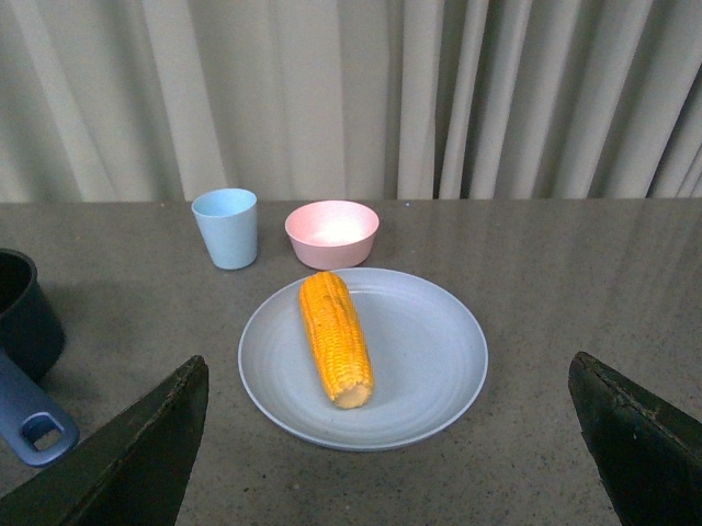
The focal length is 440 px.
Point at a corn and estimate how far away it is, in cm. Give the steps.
Location: (332, 326)
Edges: (310, 348), (362, 332)
Size in the image = sqrt((362 - 310)^2 + (348 - 332)^2) = 54 px
True size: about 4.6 cm
Distance from the camera = focal length * true size / size in the image = 440 * 4.6 / 54 = 37.5 cm
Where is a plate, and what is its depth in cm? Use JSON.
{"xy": [425, 340], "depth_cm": 42.8}
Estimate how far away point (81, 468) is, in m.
0.065
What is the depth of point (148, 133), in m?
0.676
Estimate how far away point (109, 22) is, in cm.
57.2
